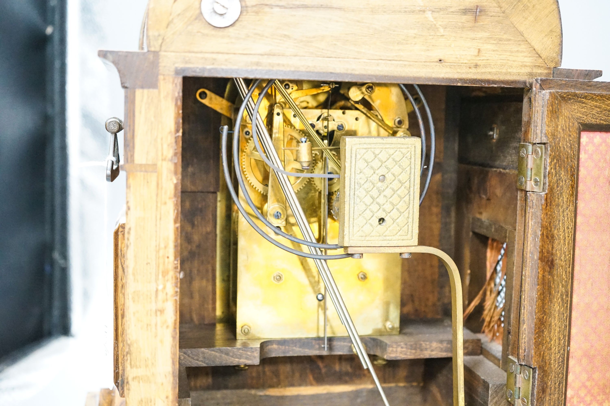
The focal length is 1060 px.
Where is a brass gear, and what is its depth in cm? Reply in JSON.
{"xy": [263, 169], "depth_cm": 72.3}
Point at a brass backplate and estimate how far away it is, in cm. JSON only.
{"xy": [301, 283], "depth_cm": 74.6}
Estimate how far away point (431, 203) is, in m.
0.794
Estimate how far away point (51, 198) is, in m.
0.920
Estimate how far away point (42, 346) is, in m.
0.909
